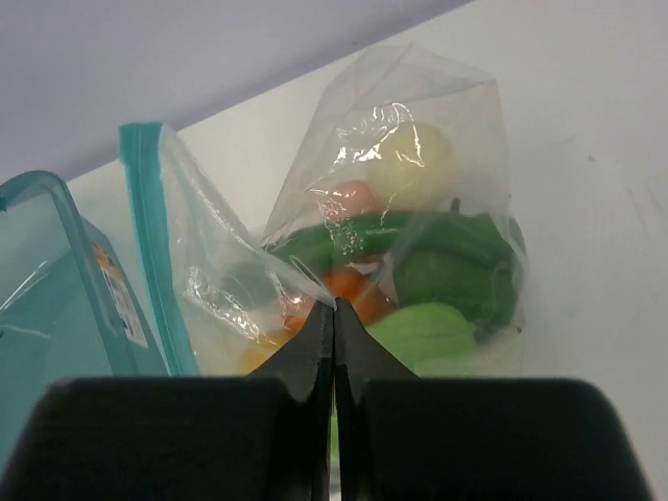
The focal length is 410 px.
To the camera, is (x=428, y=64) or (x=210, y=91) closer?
(x=428, y=64)

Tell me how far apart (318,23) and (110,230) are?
0.317 m

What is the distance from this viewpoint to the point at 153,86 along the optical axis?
0.442 m

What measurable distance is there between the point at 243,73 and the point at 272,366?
1.422ft

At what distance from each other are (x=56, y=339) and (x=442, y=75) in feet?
1.498

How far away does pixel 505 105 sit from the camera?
33.9cm

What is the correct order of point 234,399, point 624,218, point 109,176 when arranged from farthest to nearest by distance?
1. point 109,176
2. point 624,218
3. point 234,399

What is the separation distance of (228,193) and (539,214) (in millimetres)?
285

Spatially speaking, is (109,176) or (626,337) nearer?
(626,337)

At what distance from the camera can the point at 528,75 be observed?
1.125 feet

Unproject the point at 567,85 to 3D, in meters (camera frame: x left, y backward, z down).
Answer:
(-0.185, -0.326, -0.137)

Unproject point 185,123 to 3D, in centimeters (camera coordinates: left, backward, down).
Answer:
(18.5, -49.3, -15.9)

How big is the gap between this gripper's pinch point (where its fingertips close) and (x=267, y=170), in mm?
285

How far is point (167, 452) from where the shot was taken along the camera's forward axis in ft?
0.101

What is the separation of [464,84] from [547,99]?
69mm

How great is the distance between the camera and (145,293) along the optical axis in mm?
392

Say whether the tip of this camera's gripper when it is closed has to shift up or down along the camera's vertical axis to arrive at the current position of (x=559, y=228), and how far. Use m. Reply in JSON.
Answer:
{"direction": "up", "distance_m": 0.038}

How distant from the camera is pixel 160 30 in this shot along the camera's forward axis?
391 mm

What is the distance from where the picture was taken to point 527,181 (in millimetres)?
304

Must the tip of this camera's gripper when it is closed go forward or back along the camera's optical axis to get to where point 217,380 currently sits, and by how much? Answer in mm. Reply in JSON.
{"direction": "back", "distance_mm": 114}

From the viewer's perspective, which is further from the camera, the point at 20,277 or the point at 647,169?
the point at 20,277

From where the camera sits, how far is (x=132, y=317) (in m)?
0.320

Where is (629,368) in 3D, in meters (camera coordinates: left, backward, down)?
(-0.169, -0.234, 0.066)

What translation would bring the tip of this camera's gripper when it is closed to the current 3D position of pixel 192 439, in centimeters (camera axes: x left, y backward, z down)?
(0.9, 11.8, -0.5)

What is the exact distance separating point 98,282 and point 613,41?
446 millimetres

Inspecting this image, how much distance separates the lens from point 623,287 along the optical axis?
25.2 cm

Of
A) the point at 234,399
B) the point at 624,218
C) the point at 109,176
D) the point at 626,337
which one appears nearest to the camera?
the point at 234,399
